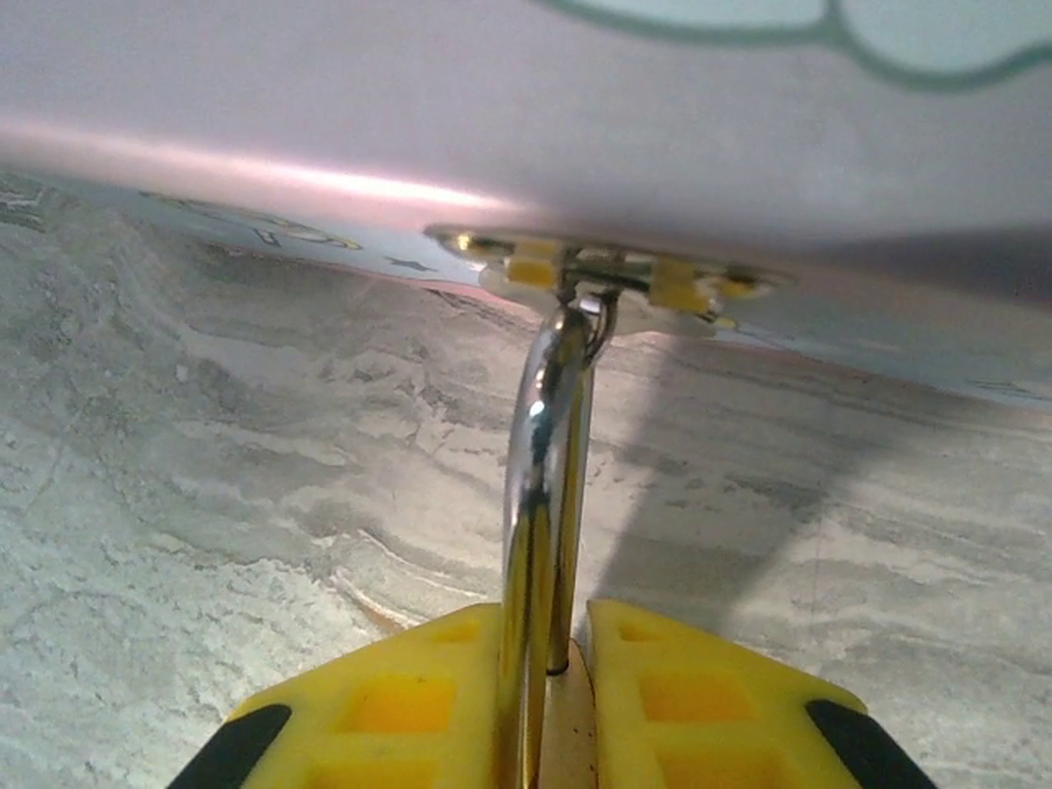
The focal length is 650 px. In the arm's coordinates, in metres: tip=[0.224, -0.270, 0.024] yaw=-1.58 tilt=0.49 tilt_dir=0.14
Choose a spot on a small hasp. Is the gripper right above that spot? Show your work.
Small hasp: pixel (600, 272)
Where the gripper would land: (536, 633)
Offset right in the image ≈ 0.010 m
Offset up in the image ≈ 0.046 m
Image right, in the arm's axes = (cos(yaw), sin(yaw)) = (cos(-1.58), sin(-1.58)) = (-0.009, -1.000)
Image up, in the arm's axes = (-sin(yaw), cos(yaw)) = (1.000, -0.009)
Move = offset right × image right + offset up × image up = 0.010 × (-0.009, -1.000) + 0.046 × (1.000, -0.009) = (0.046, -0.010) m
Target = tip + move = (0.224, -0.270) + (0.046, -0.010) = (0.270, -0.280) m
Distance to move = √(0.046² + (-0.010)²) = 0.047 m
Lined up (within 0.02 m)? 0.047 ≥ 0.02, so no
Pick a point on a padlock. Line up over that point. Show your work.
Padlock: pixel (551, 477)
Where the gripper would land: (536, 633)
Offset right in the image ≈ 0.005 m
Offset up in the image ≈ 0.025 m
Image right, in the arm's axes = (cos(yaw), sin(yaw)) = (cos(-1.58), sin(-1.58)) = (-0.009, -1.000)
Image up, in the arm's axes = (-sin(yaw), cos(yaw)) = (1.000, -0.009)
Move = offset right × image right + offset up × image up = 0.005 × (-0.009, -1.000) + 0.025 × (1.000, -0.009) = (0.025, -0.005) m
Target = tip + move = (0.224, -0.270) + (0.025, -0.005) = (0.249, -0.275) m
Distance to move = √(0.025² + (-0.005)²) = 0.025 m
Lined up already (within 0.02 m)? 0.025 ≥ 0.02, so no
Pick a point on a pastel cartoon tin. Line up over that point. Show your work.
Pastel cartoon tin: pixel (492, 115)
Where the gripper would land: (536, 633)
Offset right in the image ≈ 0.000 m
Offset up in the image ≈ 0.057 m
Image right, in the arm's axes = (cos(yaw), sin(yaw)) = (cos(-1.58), sin(-1.58)) = (-0.009, -1.000)
Image up, in the arm's axes = (-sin(yaw), cos(yaw)) = (1.000, -0.009)
Move = offset right × image right + offset up × image up = 0.000 × (-0.009, -1.000) + 0.057 × (1.000, -0.009) = (0.057, -0.001) m
Target = tip + move = (0.224, -0.270) + (0.057, -0.001) = (0.281, -0.271) m
Distance to move = √(0.057² + (-0.001)²) = 0.057 m
Lined up already (within 0.02 m)? 0.057 ≥ 0.02, so no
